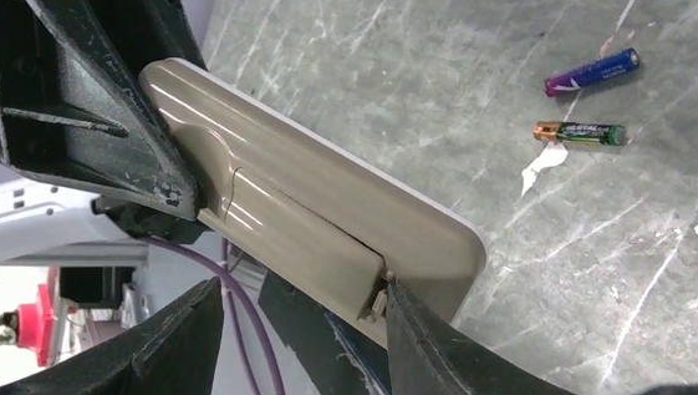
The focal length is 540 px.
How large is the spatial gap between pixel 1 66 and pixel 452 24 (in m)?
0.260

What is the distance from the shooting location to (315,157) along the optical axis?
0.154 metres

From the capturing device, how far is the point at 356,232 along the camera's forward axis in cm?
15.1

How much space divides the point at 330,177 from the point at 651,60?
0.602 ft

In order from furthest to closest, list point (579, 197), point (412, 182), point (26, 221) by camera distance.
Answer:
point (26, 221), point (412, 182), point (579, 197)

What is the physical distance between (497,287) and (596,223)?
0.219ft

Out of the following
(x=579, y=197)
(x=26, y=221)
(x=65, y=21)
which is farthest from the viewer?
(x=26, y=221)

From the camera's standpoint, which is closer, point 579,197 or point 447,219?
point 447,219

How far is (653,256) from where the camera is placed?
244 mm

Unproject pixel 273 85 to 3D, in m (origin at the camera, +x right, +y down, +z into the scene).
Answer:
(-0.075, -0.109, 0.531)

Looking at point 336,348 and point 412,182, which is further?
point 336,348

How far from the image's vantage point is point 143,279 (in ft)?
2.608

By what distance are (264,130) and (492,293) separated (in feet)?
0.649

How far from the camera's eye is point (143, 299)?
2.574 ft

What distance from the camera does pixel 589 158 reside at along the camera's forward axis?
10.71 inches

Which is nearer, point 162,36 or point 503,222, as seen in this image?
point 162,36

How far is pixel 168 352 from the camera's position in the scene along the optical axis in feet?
0.307

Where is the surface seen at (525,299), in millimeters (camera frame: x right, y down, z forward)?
(94, 55, 292)

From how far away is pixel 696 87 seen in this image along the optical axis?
23.7cm

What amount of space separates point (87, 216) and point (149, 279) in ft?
1.284

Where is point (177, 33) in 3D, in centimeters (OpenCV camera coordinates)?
(-6.4, -6.1, 20.0)

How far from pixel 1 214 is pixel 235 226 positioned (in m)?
0.325

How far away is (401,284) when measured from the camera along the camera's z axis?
0.136 meters
